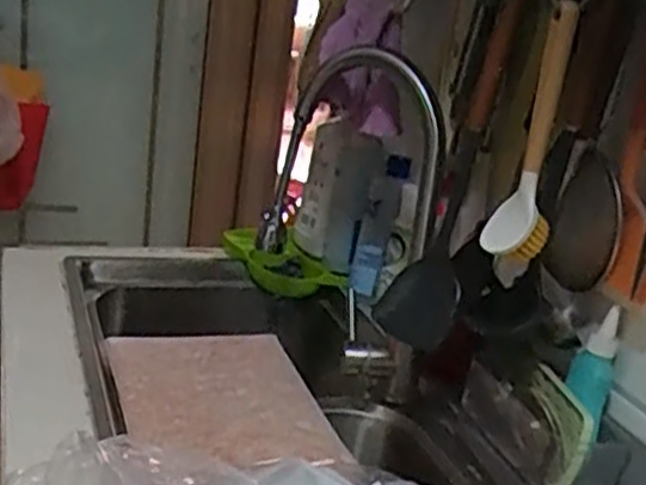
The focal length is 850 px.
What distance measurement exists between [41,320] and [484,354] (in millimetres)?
867

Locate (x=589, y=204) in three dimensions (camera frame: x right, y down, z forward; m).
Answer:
(0.254, -0.036, 0.821)

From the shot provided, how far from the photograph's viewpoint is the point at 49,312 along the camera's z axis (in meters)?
1.431

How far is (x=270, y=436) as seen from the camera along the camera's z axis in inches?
33.25

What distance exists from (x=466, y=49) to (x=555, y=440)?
437 millimetres

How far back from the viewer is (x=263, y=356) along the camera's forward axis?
98.7 centimetres

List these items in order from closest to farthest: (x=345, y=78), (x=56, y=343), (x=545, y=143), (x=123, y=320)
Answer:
(x=545, y=143), (x=345, y=78), (x=123, y=320), (x=56, y=343)

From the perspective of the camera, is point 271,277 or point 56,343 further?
point 56,343

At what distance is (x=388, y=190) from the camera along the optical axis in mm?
1134

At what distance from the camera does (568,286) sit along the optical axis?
0.853 metres

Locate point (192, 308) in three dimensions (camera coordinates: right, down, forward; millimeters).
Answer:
(-197, 100, 1274)

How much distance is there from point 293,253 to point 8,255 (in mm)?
442

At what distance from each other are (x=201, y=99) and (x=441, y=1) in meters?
1.273

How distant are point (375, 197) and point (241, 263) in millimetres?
259

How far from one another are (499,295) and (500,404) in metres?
0.104

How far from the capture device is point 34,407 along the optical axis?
5.205 feet

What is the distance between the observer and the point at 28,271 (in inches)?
52.58

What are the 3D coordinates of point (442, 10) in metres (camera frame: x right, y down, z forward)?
(0.136, -0.265, 0.987)

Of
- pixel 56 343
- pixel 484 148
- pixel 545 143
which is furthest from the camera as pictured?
pixel 56 343

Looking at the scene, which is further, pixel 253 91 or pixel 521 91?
pixel 253 91

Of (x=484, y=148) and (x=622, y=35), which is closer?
(x=622, y=35)

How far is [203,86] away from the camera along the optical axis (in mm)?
2092

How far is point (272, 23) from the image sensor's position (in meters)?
2.179
